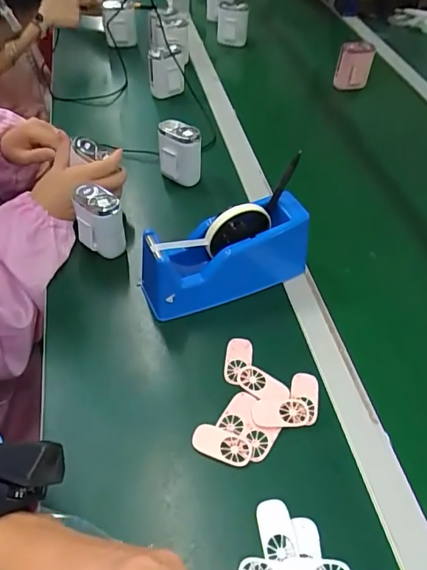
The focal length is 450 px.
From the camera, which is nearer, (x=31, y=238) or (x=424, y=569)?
(x=424, y=569)

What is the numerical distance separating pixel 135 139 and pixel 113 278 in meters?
0.491

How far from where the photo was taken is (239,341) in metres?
0.521

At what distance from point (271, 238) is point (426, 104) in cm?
62.1

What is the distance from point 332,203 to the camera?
107.3 cm

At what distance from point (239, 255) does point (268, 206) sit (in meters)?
0.083

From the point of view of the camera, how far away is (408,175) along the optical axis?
0.972m

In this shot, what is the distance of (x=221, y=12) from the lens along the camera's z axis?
1.058 m

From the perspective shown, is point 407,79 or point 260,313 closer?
point 260,313

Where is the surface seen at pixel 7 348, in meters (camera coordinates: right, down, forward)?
(-0.267, 0.083, 0.589)

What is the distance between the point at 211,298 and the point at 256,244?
85 mm

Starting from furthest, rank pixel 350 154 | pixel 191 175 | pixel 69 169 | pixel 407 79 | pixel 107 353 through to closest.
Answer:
pixel 350 154 > pixel 407 79 > pixel 191 175 > pixel 69 169 > pixel 107 353

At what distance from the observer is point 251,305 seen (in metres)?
0.574

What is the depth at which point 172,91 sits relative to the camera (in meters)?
0.886

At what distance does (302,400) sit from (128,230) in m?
0.387

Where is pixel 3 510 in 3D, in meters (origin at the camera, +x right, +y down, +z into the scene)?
(-0.136, 0.147, 0.294)

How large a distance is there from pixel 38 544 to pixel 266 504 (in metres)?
0.212

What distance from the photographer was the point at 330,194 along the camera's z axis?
1063mm

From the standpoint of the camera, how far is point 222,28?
101.5cm

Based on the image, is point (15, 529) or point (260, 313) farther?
point (260, 313)

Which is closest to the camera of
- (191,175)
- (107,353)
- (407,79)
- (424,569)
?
(424,569)

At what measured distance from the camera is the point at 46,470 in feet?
1.013

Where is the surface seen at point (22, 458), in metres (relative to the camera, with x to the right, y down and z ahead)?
(-0.132, 0.119, 0.312)
